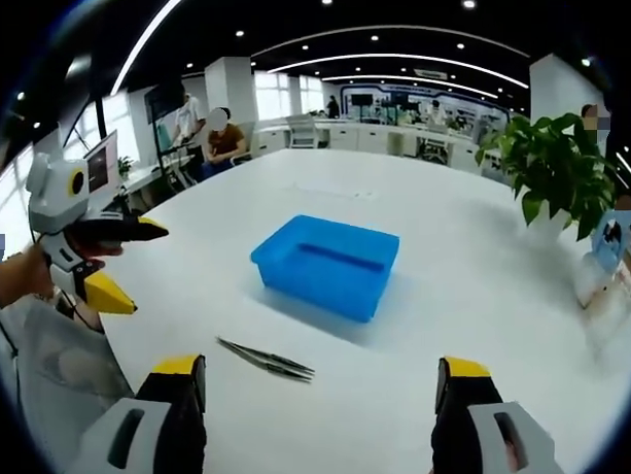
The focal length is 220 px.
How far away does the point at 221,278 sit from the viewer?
0.311m

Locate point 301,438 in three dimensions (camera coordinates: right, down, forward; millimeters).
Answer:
(-14, 175, 128)

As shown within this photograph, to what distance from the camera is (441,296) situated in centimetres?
25.3

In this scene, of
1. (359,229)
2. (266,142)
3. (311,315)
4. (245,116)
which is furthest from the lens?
(245,116)

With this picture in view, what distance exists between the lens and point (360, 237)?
0.309 metres

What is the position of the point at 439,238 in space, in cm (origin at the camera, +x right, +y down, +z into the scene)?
(23.3, 0.0, 36.4)

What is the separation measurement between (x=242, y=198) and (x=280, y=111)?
4.740 m

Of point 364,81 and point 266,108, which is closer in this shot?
point 266,108

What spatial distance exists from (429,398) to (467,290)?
0.577 feet

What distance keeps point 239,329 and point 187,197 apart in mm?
614

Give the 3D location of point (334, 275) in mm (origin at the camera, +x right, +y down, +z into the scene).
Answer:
(26, 54, 300)

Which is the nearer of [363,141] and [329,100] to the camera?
[363,141]

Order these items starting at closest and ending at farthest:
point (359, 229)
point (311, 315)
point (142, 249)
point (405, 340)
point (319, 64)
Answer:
point (405, 340)
point (311, 315)
point (359, 229)
point (142, 249)
point (319, 64)

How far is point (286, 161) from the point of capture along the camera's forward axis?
906 mm

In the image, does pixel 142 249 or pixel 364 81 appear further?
pixel 364 81

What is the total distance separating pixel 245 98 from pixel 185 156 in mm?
2318

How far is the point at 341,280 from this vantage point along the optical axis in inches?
11.42

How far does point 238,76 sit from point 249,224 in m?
4.121

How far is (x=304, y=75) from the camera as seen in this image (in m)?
4.426

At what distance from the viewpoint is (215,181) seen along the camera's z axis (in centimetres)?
76.6

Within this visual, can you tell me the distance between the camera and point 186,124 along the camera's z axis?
76.07 inches

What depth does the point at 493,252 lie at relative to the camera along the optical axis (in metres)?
0.315

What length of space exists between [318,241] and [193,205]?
467 millimetres
